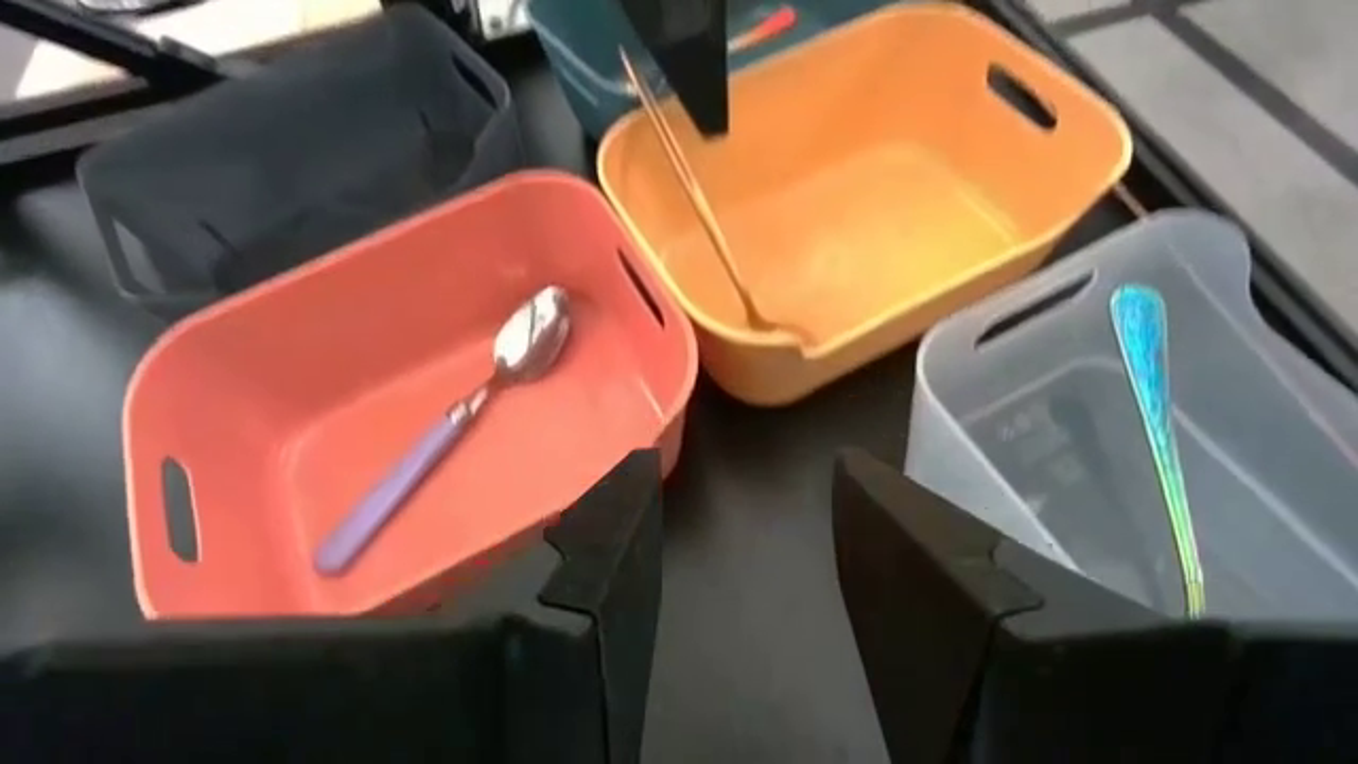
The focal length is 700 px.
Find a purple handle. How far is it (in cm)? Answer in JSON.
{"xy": [351, 537], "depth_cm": 30.1}
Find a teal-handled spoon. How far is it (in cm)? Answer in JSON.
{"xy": [1138, 304], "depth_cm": 27.6}
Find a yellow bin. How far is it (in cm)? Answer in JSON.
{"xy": [921, 151], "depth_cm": 39.3}
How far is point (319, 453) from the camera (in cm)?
33.5
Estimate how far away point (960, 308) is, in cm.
31.2
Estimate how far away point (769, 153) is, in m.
0.376
